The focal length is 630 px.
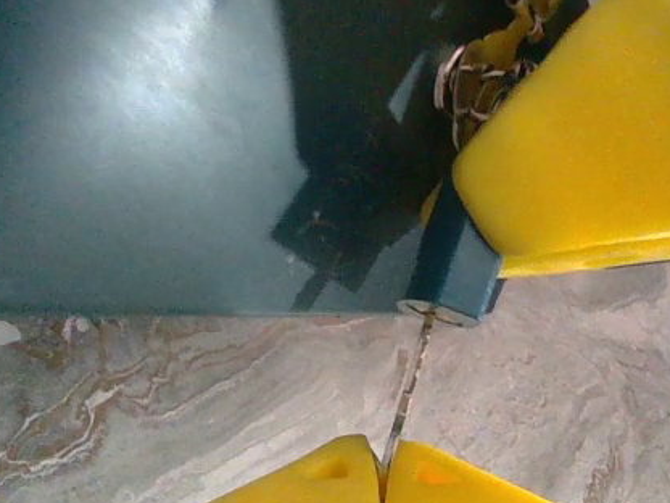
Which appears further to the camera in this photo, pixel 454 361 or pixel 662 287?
pixel 662 287

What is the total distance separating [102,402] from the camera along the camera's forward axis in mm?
177

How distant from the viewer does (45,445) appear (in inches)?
6.44

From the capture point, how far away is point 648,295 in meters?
0.439

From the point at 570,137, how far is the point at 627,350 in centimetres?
35.8

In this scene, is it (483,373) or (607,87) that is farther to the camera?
(483,373)

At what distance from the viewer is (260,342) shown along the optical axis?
0.219 meters

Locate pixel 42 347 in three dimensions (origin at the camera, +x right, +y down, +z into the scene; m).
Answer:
(-0.079, 0.026, 0.174)

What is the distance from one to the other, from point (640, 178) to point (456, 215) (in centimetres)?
2.3

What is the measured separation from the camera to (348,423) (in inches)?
8.87

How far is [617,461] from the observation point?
317mm

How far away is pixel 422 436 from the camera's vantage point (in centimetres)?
24.4

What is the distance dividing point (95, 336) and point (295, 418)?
7.0 cm

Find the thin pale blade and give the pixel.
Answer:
(406, 389)

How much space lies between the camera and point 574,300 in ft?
1.207

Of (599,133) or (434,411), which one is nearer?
(599,133)

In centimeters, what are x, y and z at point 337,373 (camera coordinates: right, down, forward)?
(0.1, 4.5, 23.3)

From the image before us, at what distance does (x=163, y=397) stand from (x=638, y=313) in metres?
0.339
